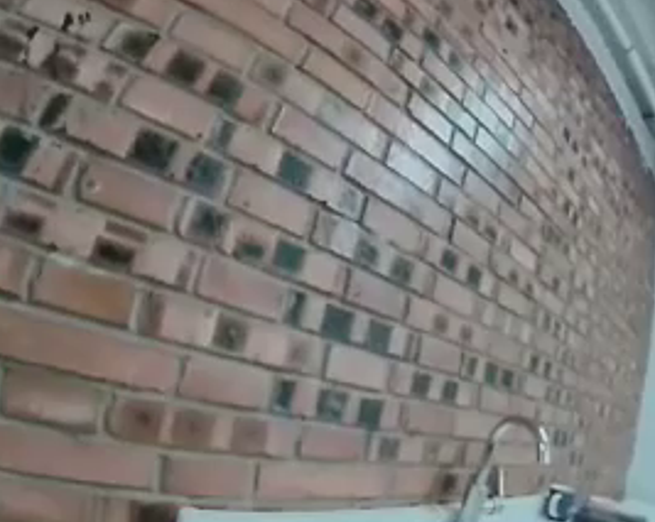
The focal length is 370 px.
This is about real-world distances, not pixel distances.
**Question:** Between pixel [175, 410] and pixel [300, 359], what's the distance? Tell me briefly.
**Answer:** Roughly 17.3 centimetres.

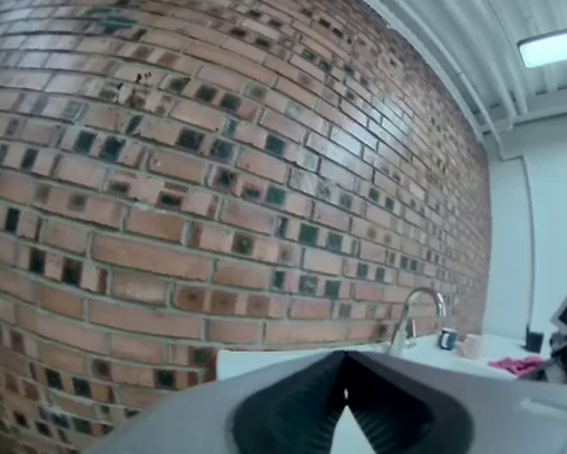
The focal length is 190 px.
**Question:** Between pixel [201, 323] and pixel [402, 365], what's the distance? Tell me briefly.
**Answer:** Roughly 39.4 centimetres.

